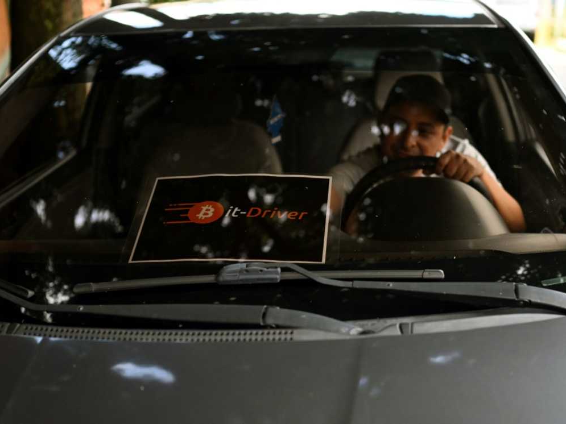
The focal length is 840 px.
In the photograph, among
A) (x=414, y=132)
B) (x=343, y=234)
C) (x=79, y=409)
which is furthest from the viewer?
(x=414, y=132)

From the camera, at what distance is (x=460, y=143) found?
2626 millimetres

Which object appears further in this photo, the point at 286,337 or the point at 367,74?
the point at 367,74

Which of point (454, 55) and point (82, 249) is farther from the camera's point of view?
point (454, 55)

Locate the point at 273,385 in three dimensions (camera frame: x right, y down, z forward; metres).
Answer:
(-0.02, 0.35, 1.68)

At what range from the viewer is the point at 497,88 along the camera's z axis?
9.10ft

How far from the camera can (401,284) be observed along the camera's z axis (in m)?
1.95

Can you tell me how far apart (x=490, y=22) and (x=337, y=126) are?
0.58m

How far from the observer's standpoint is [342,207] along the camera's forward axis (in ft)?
7.52

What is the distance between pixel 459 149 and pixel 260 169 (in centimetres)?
64

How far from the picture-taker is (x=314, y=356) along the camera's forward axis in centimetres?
175

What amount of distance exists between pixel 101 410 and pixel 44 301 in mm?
432

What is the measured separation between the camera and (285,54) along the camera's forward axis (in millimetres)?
2654

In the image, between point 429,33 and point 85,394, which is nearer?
point 85,394

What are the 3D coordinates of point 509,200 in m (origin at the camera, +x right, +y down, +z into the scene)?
(0.65, -0.03, 2.42)

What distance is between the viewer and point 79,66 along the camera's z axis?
270 cm

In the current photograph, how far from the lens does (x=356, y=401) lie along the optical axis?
1.63 metres

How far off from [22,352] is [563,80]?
402 inches

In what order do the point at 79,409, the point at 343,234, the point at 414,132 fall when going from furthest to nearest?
the point at 414,132, the point at 343,234, the point at 79,409

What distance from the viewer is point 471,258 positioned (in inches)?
81.7

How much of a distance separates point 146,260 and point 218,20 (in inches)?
40.0

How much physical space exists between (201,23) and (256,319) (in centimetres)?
124

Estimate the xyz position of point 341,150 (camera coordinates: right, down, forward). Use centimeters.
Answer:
(19, -20, 269)
